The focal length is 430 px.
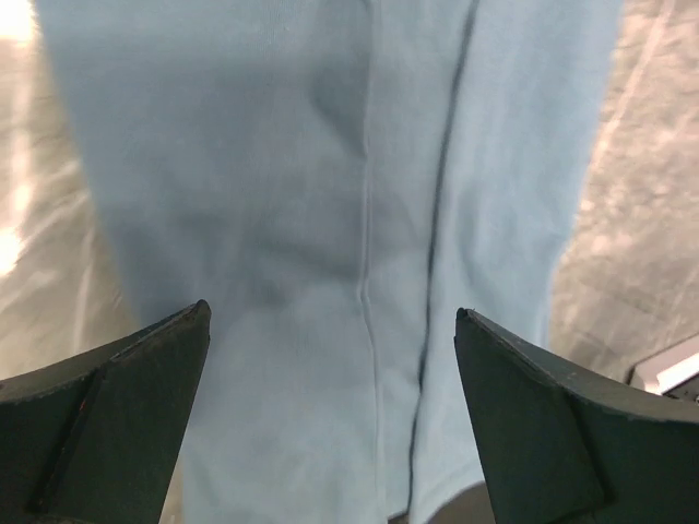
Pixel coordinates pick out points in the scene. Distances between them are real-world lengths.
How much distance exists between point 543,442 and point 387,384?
6.68 inches

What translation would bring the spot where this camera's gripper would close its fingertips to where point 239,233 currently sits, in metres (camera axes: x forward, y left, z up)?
(0.023, 0.038, 0.030)

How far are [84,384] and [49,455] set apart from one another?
13 millimetres

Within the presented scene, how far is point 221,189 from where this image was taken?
163 mm

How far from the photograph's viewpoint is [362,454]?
257mm

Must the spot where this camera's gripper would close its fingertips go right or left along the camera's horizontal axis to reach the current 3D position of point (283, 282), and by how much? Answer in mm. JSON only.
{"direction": "left", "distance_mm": 23}

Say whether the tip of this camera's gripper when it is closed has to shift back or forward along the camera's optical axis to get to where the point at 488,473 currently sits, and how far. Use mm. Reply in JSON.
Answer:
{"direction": "back", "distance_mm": 37}

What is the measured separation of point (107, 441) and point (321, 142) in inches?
5.03

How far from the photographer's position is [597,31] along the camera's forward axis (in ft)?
0.74

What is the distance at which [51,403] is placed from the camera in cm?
7.1

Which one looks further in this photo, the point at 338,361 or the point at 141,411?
the point at 338,361

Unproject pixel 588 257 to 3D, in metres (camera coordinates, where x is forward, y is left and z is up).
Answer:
(0.301, -0.170, 0.005)

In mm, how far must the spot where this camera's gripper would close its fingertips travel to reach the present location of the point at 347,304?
62

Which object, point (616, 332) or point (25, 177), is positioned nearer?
point (25, 177)

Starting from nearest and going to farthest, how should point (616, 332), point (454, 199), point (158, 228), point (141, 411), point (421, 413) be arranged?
point (141, 411) → point (158, 228) → point (454, 199) → point (421, 413) → point (616, 332)

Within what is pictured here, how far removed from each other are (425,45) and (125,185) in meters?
0.13

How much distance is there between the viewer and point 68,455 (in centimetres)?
7.6

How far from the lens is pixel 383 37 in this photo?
16.8 cm

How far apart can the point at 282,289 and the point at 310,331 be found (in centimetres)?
2.8

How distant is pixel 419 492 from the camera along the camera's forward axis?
0.979 ft

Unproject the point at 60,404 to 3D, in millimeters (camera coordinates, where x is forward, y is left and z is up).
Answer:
(73, 50, -24)

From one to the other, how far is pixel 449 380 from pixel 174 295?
0.592 ft

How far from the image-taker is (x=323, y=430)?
9.21 inches

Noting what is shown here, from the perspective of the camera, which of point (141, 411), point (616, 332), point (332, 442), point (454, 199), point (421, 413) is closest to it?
point (141, 411)

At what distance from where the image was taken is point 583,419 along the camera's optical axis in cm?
6.7

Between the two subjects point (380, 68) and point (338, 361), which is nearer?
point (380, 68)

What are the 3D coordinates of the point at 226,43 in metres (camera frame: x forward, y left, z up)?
(0.146, 0.042, 0.077)
